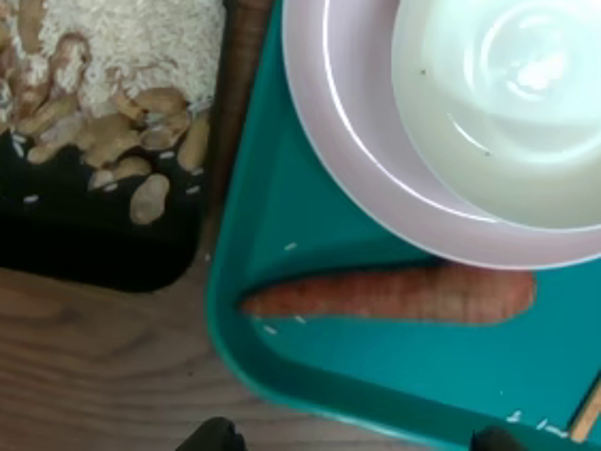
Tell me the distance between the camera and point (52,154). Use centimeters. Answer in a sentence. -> It's 29.8 centimetres away.
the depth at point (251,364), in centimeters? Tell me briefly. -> Roughly 30.9 centimetres from the viewpoint.
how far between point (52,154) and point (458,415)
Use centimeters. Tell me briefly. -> Approximately 21.0 centimetres.
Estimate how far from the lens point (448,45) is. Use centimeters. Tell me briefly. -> Around 27.3 centimetres.
